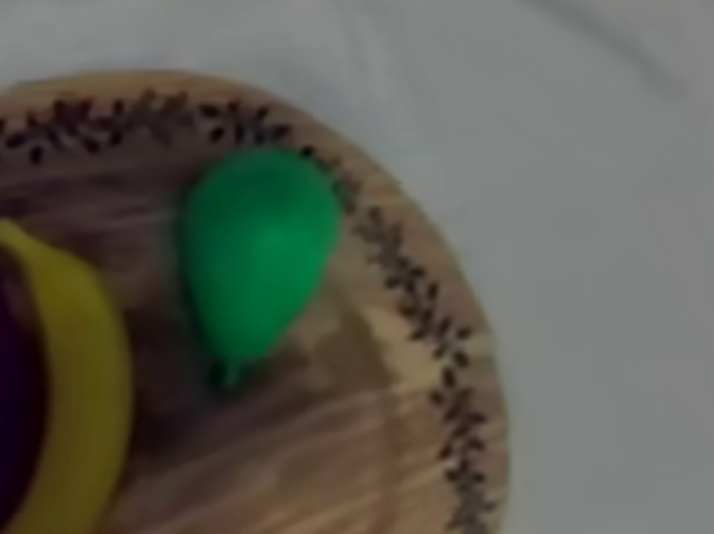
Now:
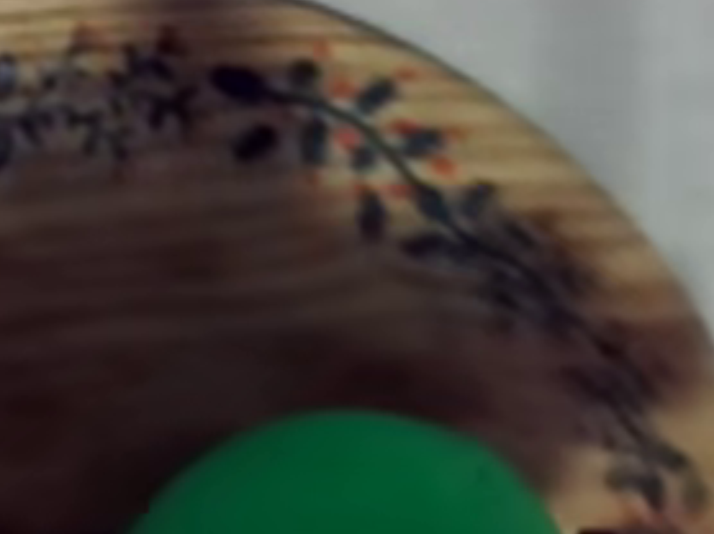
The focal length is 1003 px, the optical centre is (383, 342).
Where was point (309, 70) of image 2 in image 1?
[234, 106]
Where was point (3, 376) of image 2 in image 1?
[117, 232]
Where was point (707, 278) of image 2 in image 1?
[420, 193]
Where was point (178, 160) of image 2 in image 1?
[188, 140]
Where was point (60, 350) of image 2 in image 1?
[141, 220]
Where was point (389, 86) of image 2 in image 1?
[268, 110]
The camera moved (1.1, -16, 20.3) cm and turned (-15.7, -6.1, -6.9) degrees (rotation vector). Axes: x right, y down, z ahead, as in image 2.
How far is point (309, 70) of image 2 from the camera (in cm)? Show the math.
Match in image 1: (234, 106)
Lens distortion: too large to triangulate
Depth ≈ 15.3 cm
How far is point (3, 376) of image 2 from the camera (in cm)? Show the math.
Match in image 1: (117, 232)
Lens distortion: too large to triangulate
Depth ≈ 15.7 cm
